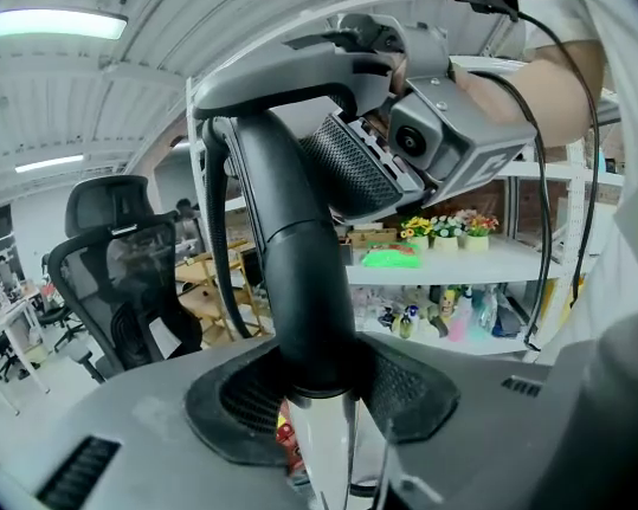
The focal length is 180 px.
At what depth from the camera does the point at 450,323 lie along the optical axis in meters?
0.783

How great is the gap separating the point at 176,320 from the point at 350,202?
0.874 m

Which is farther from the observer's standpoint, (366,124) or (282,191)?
(366,124)

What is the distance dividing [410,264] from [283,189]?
2.500 ft

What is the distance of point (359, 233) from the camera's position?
1.080 metres

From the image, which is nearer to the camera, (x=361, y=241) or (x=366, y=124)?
(x=366, y=124)

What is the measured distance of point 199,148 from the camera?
86.9cm

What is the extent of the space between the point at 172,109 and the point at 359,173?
3.043 m

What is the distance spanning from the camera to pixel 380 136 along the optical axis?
11.3 centimetres

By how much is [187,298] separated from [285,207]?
1402 mm

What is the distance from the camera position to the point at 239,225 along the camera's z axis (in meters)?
1.760

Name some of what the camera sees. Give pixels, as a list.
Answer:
- metal tube (320,453)

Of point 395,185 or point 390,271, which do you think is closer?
point 395,185

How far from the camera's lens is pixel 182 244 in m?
1.717

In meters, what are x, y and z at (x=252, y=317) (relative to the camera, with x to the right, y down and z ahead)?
(-0.476, 0.457, 1.221)

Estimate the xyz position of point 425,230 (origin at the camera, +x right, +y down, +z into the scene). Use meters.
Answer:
(0.552, -0.125, 0.845)

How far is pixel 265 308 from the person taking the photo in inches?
46.58

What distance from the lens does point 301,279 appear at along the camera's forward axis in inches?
3.26
